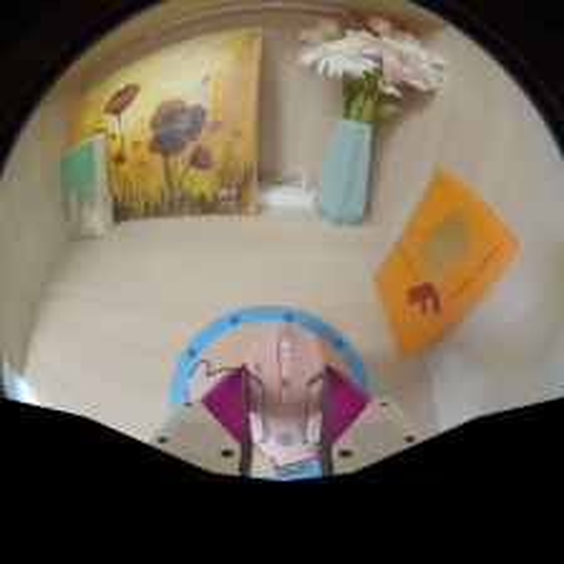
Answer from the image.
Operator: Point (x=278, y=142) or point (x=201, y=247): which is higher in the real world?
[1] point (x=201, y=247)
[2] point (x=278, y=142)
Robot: [2]
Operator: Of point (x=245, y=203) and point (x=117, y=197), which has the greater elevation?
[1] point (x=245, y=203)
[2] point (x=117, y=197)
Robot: [2]
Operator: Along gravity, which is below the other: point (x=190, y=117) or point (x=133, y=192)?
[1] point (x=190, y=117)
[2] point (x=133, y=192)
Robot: [2]
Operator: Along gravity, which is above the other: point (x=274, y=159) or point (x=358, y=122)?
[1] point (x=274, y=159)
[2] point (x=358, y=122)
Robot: [2]
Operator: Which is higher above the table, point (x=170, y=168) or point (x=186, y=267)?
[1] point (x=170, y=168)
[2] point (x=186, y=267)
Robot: [1]
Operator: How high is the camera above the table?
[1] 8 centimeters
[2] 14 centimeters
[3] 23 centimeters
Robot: [3]
